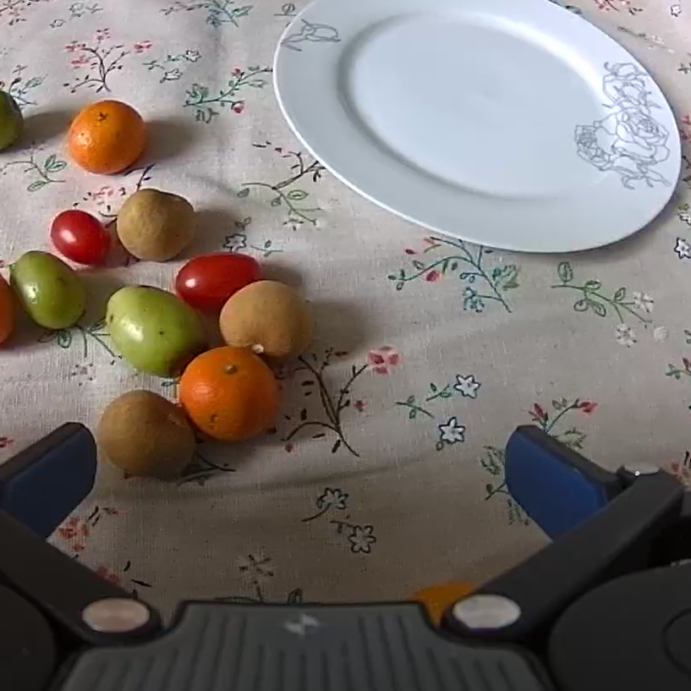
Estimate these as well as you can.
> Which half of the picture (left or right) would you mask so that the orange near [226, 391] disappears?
left
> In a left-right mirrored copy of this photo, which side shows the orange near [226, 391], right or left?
right
